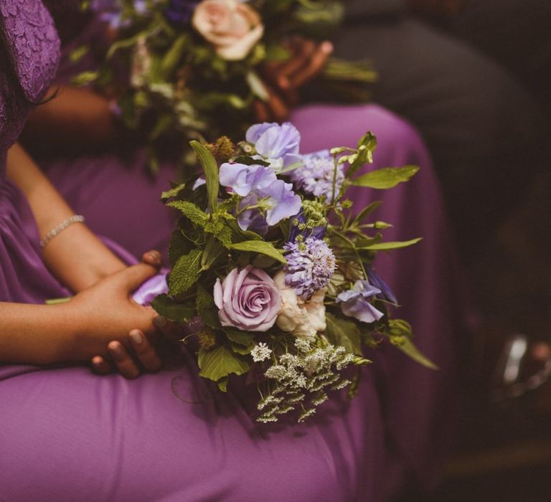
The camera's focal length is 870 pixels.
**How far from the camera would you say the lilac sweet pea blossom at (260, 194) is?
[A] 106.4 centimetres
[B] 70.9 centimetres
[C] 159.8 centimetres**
B

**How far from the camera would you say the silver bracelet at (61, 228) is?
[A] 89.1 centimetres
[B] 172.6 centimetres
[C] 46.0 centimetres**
A

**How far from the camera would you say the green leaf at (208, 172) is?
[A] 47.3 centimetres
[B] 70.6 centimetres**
B

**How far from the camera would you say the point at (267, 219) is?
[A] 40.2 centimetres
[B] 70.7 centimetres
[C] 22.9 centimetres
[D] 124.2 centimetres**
B

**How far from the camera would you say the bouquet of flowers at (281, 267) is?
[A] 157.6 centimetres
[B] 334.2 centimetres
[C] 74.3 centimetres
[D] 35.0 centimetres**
C

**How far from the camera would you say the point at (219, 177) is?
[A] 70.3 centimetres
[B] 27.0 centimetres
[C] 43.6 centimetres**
A

